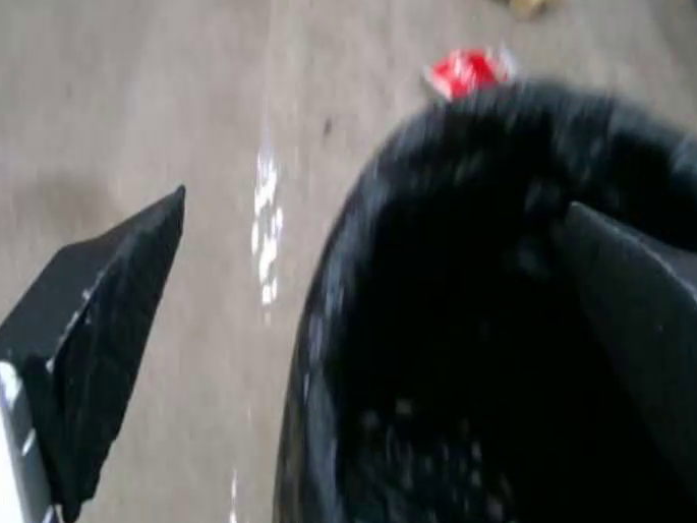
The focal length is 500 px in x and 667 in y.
How far from the camera would you say the point at (153, 177) is (millimetres)? No need to be exact.

485

How far from the camera would you say the point at (86, 71) is (millimetres)? No need to be exact.

511

How far from the camera would you say the point at (232, 155) is (millimetres)? No need to be exact.

518

How far from the camera would you say the point at (611, 33) is (millimetres)? No need to be exact.

792

How far from the camera would you say the point at (84, 55) is (millimetres)? No need to be exact.

518

How far from the camera would you say the point at (475, 18) is (millimetres)? No need to be exact.

715

